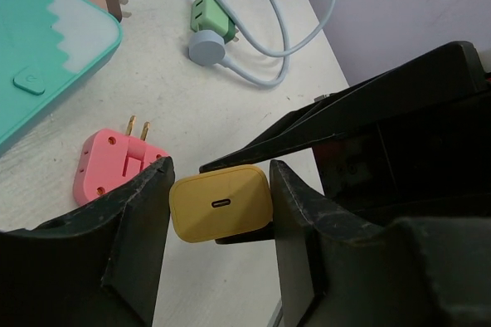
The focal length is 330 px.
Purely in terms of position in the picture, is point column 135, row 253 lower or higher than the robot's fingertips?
Lower.
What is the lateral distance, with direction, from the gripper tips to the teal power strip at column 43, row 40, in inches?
4 left
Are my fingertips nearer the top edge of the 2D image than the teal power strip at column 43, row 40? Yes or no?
No.
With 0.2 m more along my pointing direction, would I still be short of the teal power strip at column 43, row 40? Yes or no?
No.
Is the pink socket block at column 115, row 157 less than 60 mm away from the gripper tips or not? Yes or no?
No.
